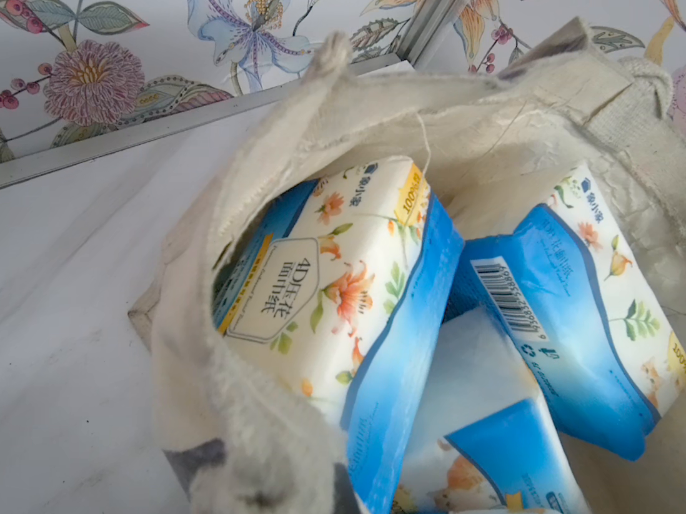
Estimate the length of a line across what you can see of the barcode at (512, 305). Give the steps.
Real size ≈ 4.3 cm
Edge pixels: (485, 259), (529, 335)
Size in the image = sqrt((529 - 485)^2 + (335 - 259)^2) = 88 px
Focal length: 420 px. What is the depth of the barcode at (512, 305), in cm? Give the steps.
Distance from the camera = focal length * real size / size in the image = 420 * 4.3 / 88 = 20.5 cm
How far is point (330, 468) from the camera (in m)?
0.081
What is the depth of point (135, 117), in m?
0.432
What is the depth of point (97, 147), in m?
0.396
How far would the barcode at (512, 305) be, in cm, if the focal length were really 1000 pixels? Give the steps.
Distance from the camera = focal length * real size / size in the image = 1000 * 4.3 / 88 = 48.9 cm
